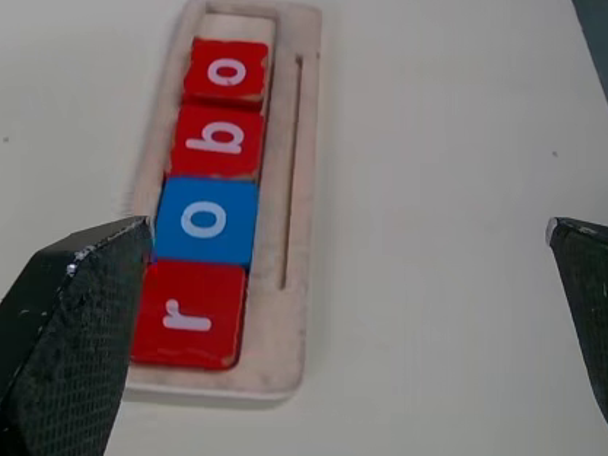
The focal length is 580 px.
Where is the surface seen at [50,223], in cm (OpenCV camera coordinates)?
(-8.1, -0.1, 18.3)

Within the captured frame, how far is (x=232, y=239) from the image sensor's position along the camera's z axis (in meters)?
0.180

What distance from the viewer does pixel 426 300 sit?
0.611 ft

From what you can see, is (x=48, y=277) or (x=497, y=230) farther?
(x=497, y=230)

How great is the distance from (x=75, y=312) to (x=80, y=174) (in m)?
0.135

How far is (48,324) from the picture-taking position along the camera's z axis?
0.065 meters

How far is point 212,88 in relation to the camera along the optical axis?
209mm

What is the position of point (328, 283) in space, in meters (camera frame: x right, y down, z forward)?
(0.008, 0.017, 0.186)

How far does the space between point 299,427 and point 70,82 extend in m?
0.150

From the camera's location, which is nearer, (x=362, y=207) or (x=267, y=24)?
(x=362, y=207)

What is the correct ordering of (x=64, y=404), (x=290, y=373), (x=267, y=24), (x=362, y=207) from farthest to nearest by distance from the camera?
(x=267, y=24) > (x=362, y=207) > (x=290, y=373) > (x=64, y=404)

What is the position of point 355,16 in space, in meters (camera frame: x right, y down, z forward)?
(0.023, -0.094, 0.251)

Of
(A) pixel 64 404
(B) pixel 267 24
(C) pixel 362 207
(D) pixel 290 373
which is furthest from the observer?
(B) pixel 267 24

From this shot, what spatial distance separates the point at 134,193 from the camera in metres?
0.190

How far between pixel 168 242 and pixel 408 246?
7.9cm

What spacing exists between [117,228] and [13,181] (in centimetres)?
12.2

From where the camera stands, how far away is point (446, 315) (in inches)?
7.25

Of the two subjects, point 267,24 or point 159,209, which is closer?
point 159,209

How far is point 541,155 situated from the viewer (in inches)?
8.76

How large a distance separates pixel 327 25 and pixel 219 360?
15.5 cm

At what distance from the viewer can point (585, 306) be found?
89 mm

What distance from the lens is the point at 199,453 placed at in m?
0.156

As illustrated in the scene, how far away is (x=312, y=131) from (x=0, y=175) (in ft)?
0.357
